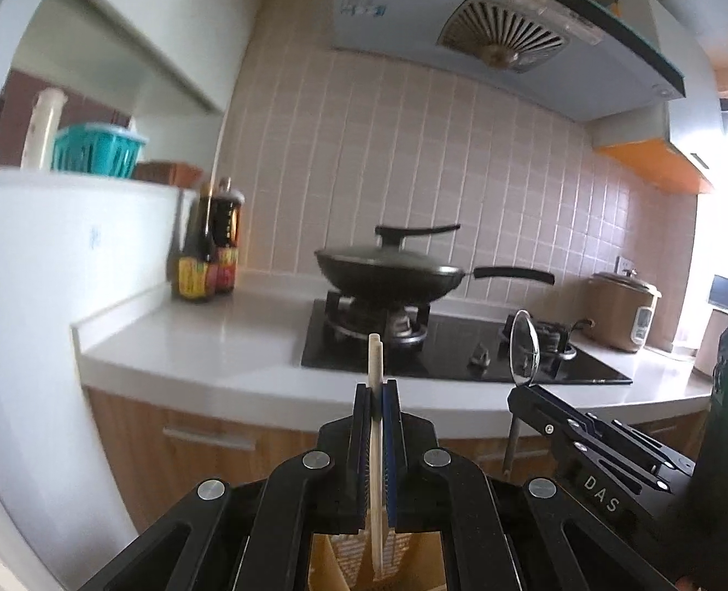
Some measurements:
How far is the spot at pixel 611,324 from where the picture was taken (mm)? Digits only.
899

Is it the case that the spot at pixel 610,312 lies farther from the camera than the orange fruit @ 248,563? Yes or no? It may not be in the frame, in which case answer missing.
missing

Report the depth value at the white countertop @ 204,348. Use mm. Digits only. It may not be in the frame, in which case answer missing.
485

Identify the one closer to the camera: the spot at pixel 292,476 or the spot at pixel 331,341.
spot at pixel 292,476

Find a black gas hob. Give the pixel, then the depth in mm. It may not be in the frame, in which case answer missing.
455,343, 706 mm

Find the lidded black wok. Give the pixel, then the depth in mm. It may not be in the frame, in which case answer missing.
390,271, 582 mm

